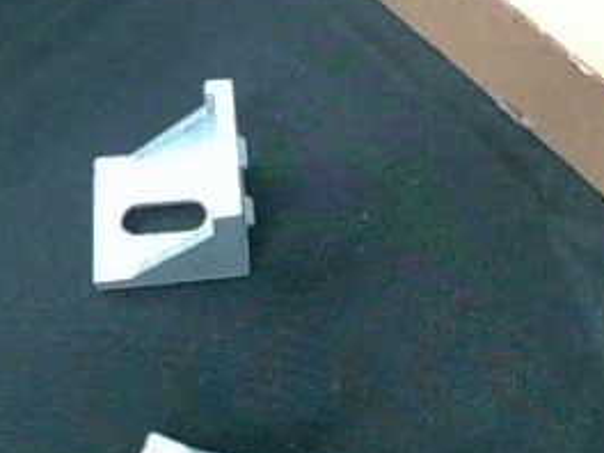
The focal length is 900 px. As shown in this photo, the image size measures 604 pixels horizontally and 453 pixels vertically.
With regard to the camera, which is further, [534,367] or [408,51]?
[408,51]

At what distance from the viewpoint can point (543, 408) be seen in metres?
0.220

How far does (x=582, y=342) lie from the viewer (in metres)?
0.227

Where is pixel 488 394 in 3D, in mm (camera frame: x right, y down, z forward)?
(44, 40, 221)

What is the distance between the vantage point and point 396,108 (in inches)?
9.93

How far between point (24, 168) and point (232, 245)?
0.234 feet

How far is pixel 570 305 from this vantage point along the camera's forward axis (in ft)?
0.757

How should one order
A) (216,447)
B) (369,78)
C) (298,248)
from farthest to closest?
(369,78)
(298,248)
(216,447)

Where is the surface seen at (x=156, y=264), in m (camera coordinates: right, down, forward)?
(-0.035, 0.009, 0.217)

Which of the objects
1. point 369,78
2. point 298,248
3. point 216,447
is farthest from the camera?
point 369,78

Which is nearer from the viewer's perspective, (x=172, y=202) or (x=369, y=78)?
(x=172, y=202)

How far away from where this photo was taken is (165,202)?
232 millimetres

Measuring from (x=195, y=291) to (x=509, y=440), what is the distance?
0.274 feet

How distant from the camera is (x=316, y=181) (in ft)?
0.796

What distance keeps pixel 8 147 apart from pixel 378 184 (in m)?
0.103

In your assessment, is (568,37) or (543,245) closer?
(543,245)

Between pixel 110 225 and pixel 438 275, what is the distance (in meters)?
0.084

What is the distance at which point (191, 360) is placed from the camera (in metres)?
0.223

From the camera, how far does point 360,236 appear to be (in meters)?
0.237

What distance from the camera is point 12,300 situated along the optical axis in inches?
8.95

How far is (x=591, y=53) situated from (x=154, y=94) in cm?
12.4

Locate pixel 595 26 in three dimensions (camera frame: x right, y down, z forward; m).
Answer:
(0.084, -0.057, 0.262)

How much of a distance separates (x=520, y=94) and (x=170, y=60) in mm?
98
